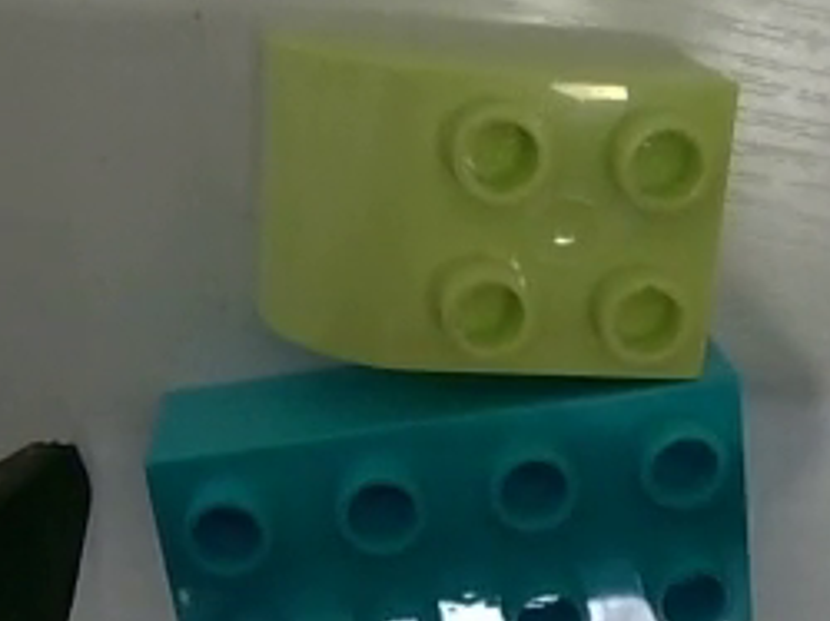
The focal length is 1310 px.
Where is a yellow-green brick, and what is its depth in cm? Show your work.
Location: (489, 197)
Edges: (265, 190), (723, 206)
Apparent span = sqrt((723 - 265)^2 + (206 - 190)^2) = 458 px
Actual span: about 4.7 cm
Distance from the camera = focal length * actual span / apparent span = 1310 * 4.7 / 458 = 13.4 cm
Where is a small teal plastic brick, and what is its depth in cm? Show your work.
Location: (366, 526)
Edges: (165, 554), (743, 472)
Apparent span = sqrt((743 - 165)^2 + (554 - 472)^2) = 584 px
Actual span: about 6.2 cm
Distance from the camera = focal length * actual span / apparent span = 1310 * 6.2 / 584 = 13.9 cm
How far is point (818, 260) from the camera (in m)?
0.15
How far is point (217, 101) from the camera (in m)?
0.14
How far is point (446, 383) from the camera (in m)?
0.14
